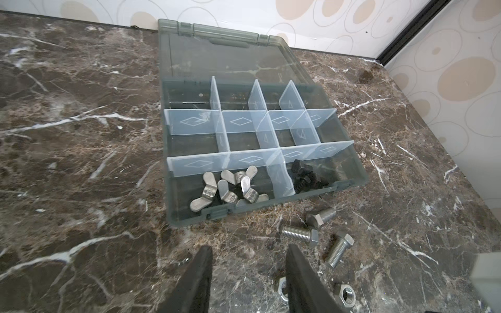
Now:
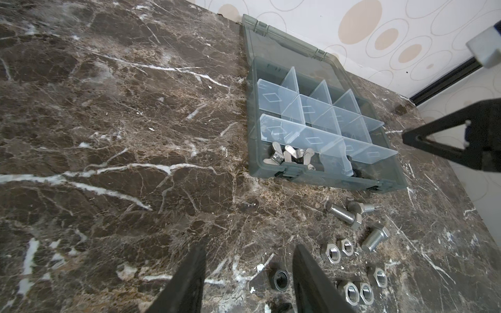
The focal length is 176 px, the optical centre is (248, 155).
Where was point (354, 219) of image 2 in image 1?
[310, 237]
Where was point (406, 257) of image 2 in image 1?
[380, 253]
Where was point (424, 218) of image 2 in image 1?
[399, 199]
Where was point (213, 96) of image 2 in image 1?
[125, 137]
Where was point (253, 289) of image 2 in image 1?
out of view
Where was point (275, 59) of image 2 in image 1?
[205, 63]
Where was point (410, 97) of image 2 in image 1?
[377, 57]
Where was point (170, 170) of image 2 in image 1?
[69, 256]
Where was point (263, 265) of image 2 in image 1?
out of view
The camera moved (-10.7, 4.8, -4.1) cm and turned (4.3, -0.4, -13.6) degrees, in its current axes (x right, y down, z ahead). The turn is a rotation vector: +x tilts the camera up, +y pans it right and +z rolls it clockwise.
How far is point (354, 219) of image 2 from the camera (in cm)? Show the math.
Match in image 1: (310, 237)
Lens distortion: small
With the camera's turn undone = (310, 237) rotated by (-4.3, 0.4, 13.6) degrees = (290, 267)
Parallax in x = 290 - 354 = -64 px
Pixels from centre = 290 - 248 = 42 px
Depth = (focal length * move right - pixels from centre * move ahead) / parallax = (176 * (-10.7) - 42 * (-4.1)) / (-64) = (-1883.2 - (-172.2)) / (-64) = -1711 / (-64) = 26.7 cm
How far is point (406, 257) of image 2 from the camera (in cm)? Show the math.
Match in image 1: (380, 253)
Lens distortion: small, but non-square pixels can throw off triangulation
Depth by eye ≈ 31.0 cm
